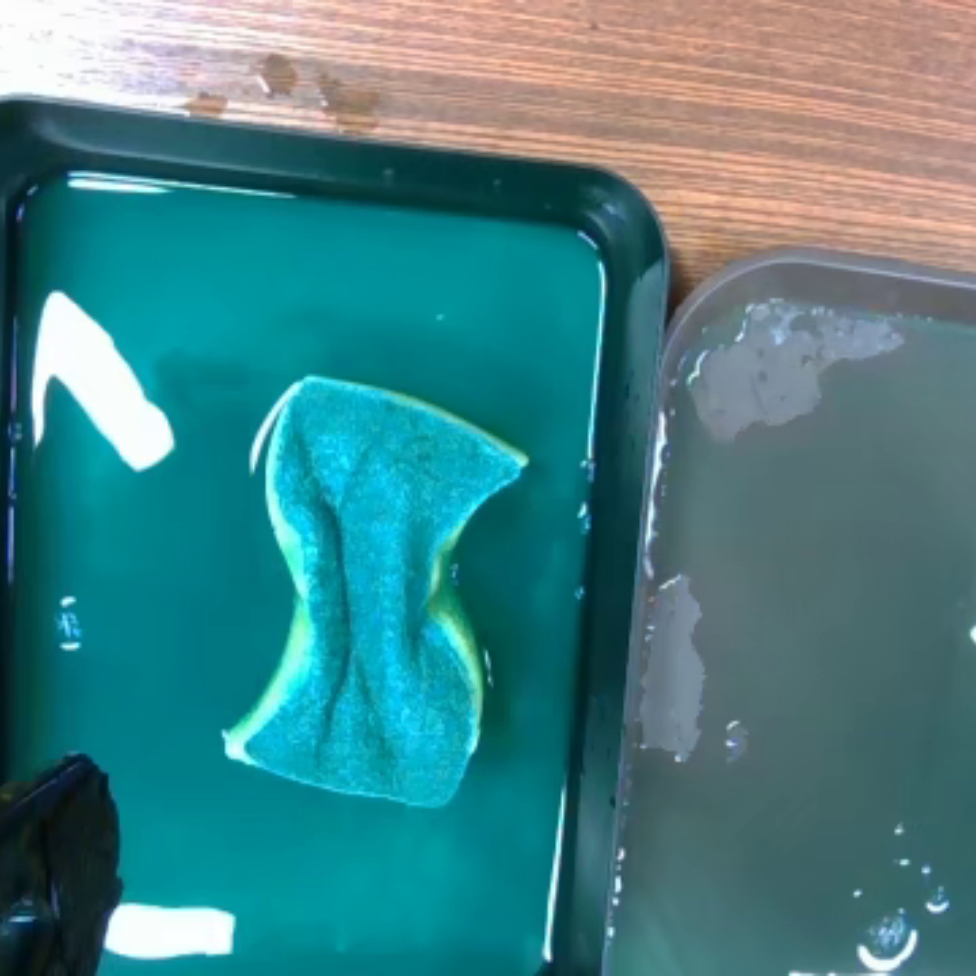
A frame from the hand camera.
**Question:** What's the lateral misalignment of the green sponge at [370, 638] relative to the jaws? (in centimetres)
**Answer:** Left by 5.0 cm.

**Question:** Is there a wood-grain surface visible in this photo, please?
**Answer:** Yes, there is.

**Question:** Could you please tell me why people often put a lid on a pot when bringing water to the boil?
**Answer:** A lid keeps the heat in, so the water boils faster.

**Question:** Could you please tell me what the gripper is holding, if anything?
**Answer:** Nothing that can be seen.

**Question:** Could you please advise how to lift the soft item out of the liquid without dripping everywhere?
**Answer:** Squeeze it gently over the tray first.

**Question:** How far does the hand need to go straight ahead to be even with the green sponge at [370, 638]? (in centimetres)
**Answer:** 13.1 cm.

